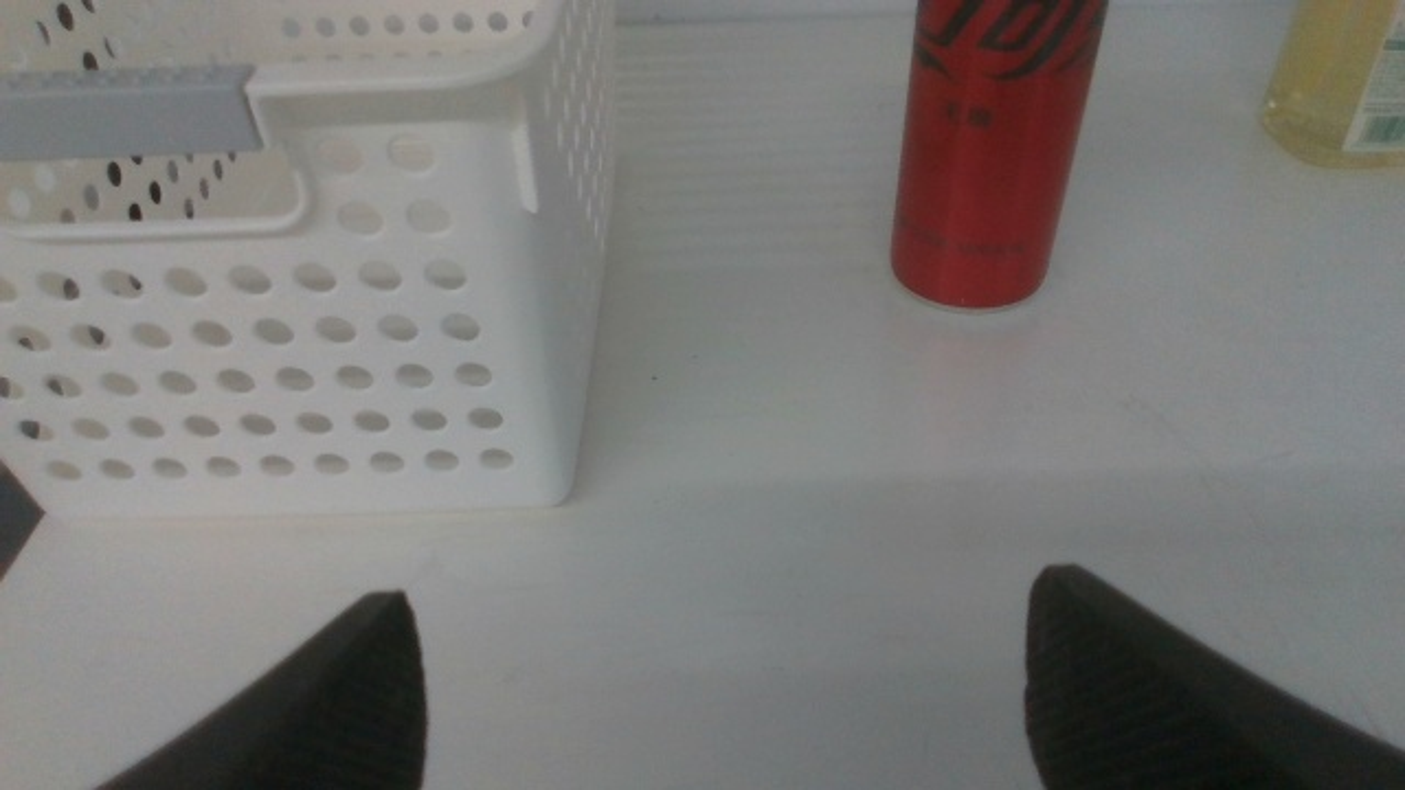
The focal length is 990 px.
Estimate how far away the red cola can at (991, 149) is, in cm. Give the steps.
True size ≈ 5.3 cm
Edges: (902, 140), (1072, 158)
Apparent size = √((1072 − 902)² + (158 − 140)²) = 171 px
Distance from the camera = focal length × true size / apparent size = 990 × 5.3 / 171 = 30.7 cm
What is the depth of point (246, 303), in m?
0.238
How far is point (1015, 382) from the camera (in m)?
0.332
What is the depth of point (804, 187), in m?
0.439
